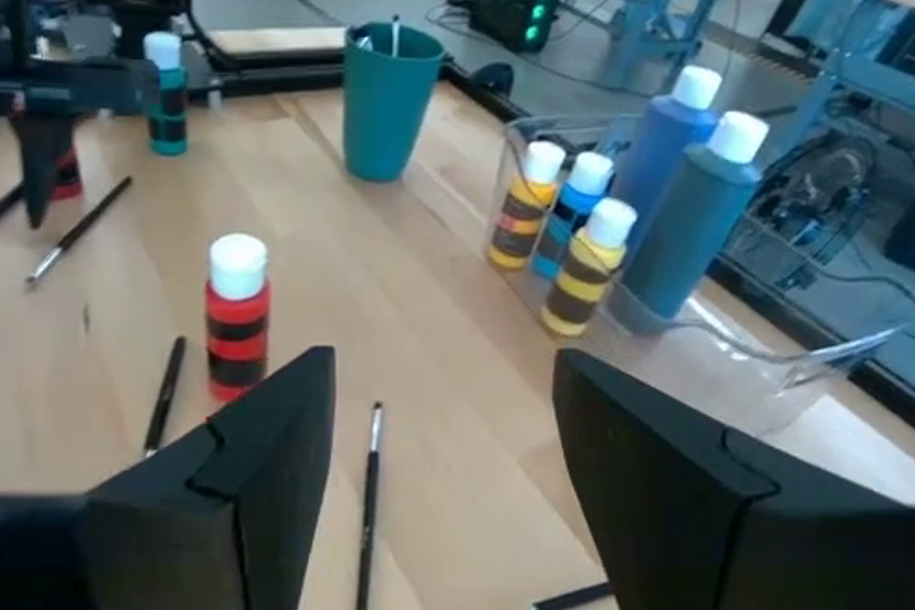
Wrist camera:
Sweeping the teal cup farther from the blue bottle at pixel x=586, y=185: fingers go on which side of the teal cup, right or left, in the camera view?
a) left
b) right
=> b
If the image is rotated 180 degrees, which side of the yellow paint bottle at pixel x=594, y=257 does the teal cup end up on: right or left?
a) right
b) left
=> a
